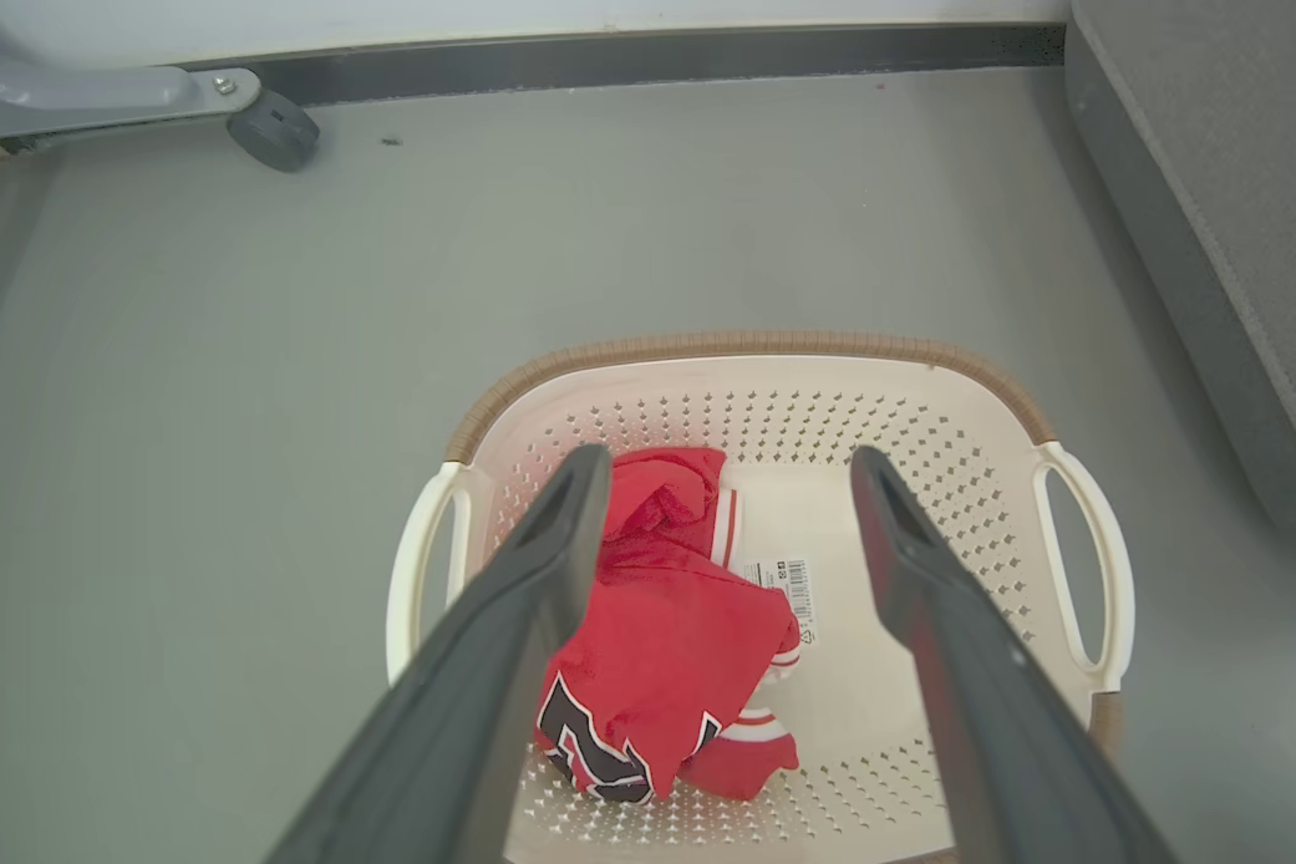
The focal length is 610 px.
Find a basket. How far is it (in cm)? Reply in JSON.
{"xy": [779, 399], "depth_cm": 35.7}
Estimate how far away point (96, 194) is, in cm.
47.4
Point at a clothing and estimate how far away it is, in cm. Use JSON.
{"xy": [686, 635], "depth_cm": 32.0}
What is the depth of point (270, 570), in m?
0.391
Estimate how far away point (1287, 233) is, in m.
0.356
